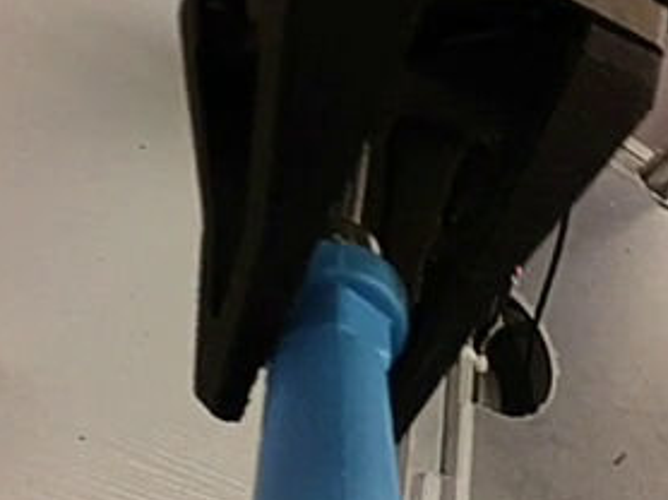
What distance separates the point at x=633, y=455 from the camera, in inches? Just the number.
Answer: 19.8
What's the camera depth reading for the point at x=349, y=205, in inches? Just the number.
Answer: 6.0
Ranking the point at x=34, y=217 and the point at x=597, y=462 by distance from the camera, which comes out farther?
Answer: point at x=597, y=462
